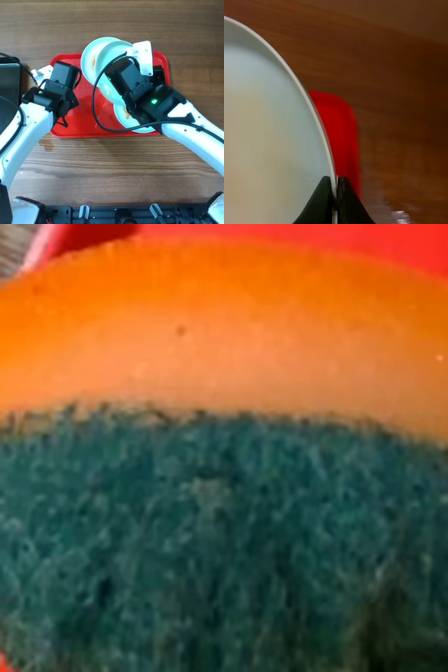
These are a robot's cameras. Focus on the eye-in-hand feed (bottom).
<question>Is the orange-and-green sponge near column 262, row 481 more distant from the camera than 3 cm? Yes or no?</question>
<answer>yes</answer>
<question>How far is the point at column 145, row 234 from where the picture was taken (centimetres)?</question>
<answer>18.8 cm</answer>
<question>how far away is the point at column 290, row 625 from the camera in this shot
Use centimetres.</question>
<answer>7.0 cm</answer>
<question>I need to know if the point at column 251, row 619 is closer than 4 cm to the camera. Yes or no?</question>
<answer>no</answer>
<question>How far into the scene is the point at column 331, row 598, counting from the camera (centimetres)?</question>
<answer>7.0 cm</answer>
